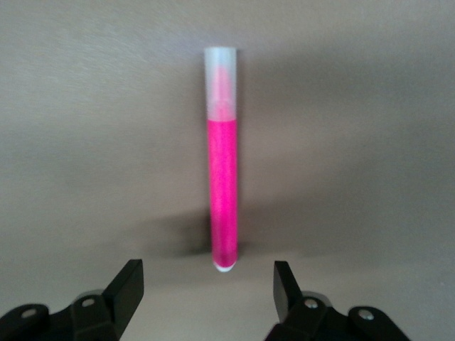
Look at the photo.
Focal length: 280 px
With the gripper opened to 3 cm, will the pink pen located at (220,58) fit between the fingers?
Answer: yes
Say the depth of the pink pen located at (220,58). Answer in cm. A rough figure will do.
Answer: About 13 cm from the camera.
